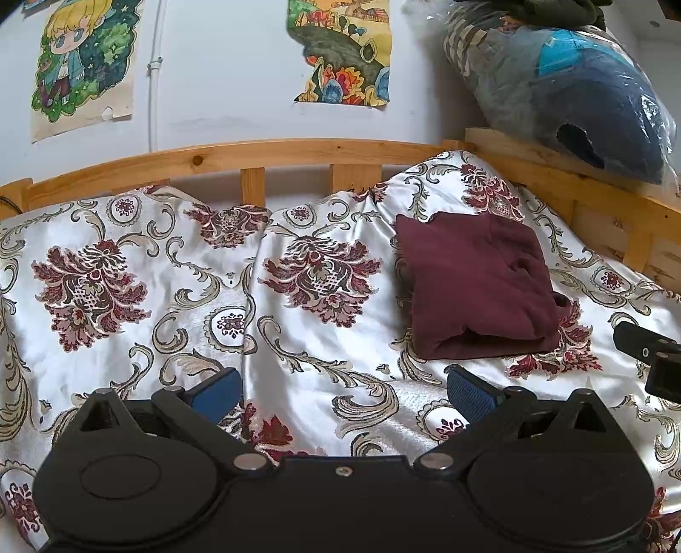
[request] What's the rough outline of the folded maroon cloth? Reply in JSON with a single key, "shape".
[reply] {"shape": "roughly square"}
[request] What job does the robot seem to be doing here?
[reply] Possibly handling or folding cloth
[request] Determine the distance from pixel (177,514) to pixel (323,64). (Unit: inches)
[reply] 31
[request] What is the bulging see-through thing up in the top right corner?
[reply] It is a clear plastic bag stuffed with what looks like clothing or fabric.
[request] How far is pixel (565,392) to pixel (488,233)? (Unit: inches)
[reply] 10
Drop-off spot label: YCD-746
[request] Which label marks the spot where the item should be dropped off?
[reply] The drop-off spot is labelled YCD-746.
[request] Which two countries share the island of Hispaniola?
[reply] Haiti and the Dominican Republic share the island of Hispaniola.
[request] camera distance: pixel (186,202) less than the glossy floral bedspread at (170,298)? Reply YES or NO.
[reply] NO
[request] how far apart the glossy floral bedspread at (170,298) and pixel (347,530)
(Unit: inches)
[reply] 16
